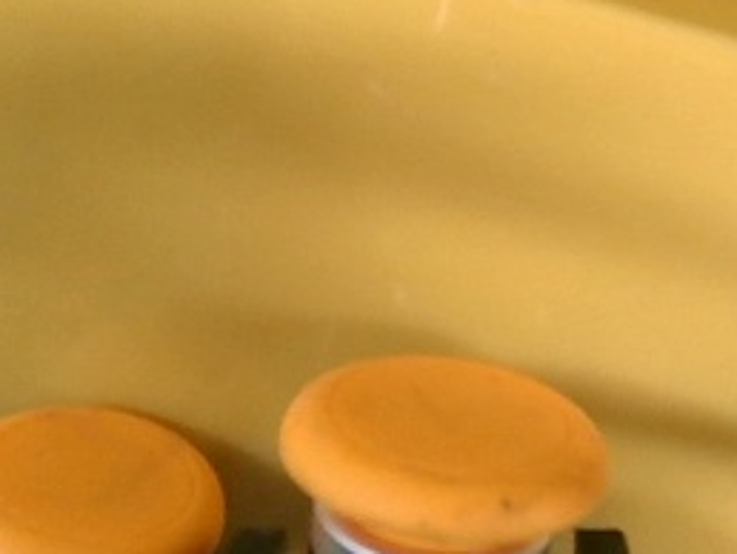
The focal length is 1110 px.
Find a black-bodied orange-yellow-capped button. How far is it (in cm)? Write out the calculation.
Pixel: (444, 472)
Edges: (281, 461), (609, 461)
Apparent size = 609 − 281 = 328 px
True size ≈ 3.8 cm
Distance from the camera = focal length × true size ÷ apparent size = 1110 × 3.8 ÷ 328 = 12.9 cm
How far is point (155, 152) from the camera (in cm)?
16.5
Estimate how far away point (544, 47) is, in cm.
16.0
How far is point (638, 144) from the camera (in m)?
0.16
